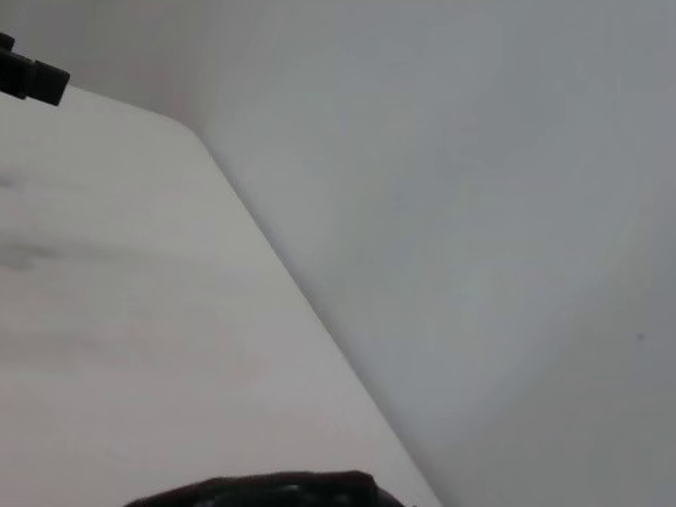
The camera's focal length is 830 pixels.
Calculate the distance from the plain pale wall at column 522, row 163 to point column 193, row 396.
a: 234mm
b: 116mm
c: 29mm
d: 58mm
a: 234mm
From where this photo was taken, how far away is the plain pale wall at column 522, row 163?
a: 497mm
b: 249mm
a: 497mm
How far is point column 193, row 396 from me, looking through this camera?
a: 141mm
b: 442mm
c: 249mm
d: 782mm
b: 442mm
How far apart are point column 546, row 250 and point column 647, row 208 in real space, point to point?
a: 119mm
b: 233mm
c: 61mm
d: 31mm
c: 61mm
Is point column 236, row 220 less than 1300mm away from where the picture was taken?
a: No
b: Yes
b: Yes
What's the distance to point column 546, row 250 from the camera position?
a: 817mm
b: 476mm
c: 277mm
b: 476mm
